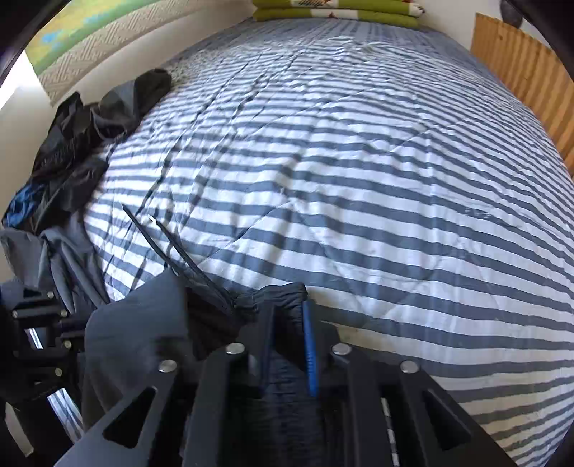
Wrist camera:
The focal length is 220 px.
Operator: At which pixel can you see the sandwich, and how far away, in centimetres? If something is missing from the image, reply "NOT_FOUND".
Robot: NOT_FOUND
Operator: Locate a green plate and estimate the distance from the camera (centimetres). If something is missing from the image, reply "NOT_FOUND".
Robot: NOT_FOUND
